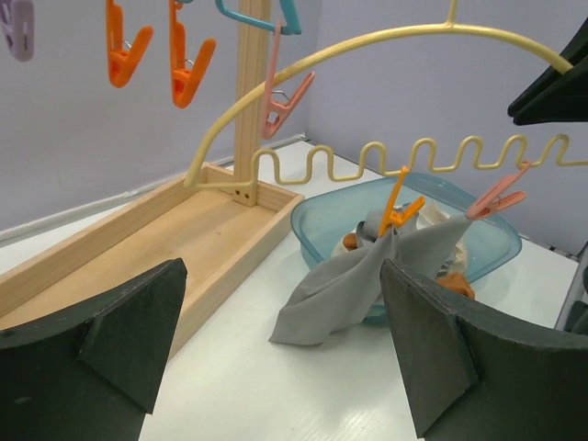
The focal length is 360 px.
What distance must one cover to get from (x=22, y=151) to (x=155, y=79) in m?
0.258

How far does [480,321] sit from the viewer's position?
0.080 m

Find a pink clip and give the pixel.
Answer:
(496,197)

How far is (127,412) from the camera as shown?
9.9cm

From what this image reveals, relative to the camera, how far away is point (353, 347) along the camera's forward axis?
0.473m

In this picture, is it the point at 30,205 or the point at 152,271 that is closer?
the point at 152,271

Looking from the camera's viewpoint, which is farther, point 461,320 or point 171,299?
point 171,299

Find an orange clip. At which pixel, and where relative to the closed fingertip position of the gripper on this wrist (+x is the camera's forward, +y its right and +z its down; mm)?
(392,221), offset (202, 100, -20)

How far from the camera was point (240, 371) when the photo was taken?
43.2cm

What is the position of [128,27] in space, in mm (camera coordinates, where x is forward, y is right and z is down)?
(604, -286, -337)

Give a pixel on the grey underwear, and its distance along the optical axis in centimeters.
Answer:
[349, 280], 38.6 centimeters

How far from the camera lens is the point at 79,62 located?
22.65 inches

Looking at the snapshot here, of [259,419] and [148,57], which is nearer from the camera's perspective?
[259,419]

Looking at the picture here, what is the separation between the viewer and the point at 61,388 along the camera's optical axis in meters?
0.073

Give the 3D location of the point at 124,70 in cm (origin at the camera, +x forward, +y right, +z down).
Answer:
(26.7, -12.9, -11.7)

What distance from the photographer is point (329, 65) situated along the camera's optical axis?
0.948 m

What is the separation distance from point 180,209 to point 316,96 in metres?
0.547

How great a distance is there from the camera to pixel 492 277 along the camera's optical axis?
60.9cm

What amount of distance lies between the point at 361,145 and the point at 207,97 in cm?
42.6

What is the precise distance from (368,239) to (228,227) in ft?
0.843
